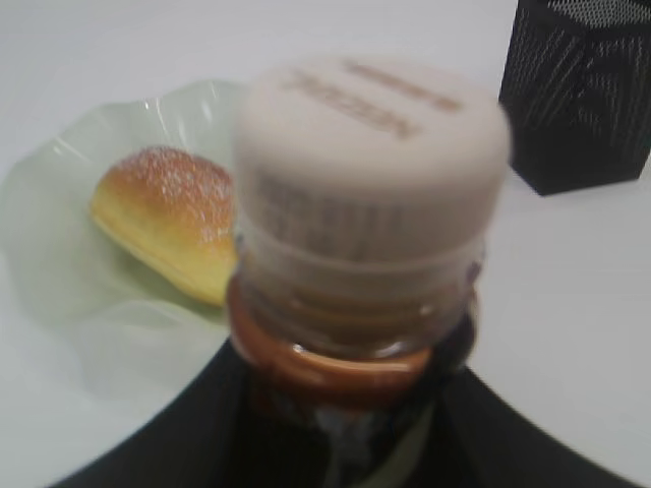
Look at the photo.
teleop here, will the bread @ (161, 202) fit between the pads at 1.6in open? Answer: No.
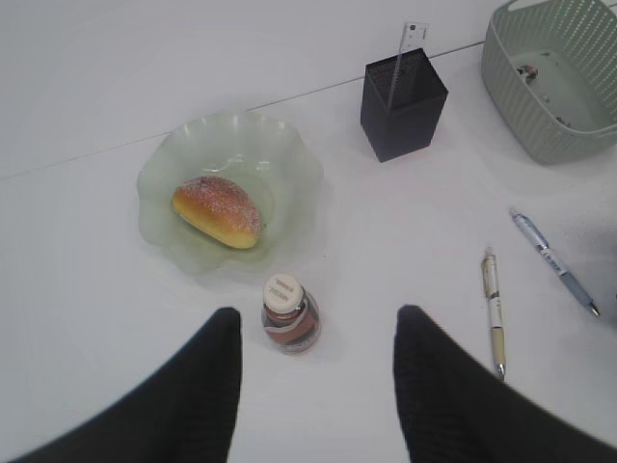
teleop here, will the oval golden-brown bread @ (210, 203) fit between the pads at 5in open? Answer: Yes.
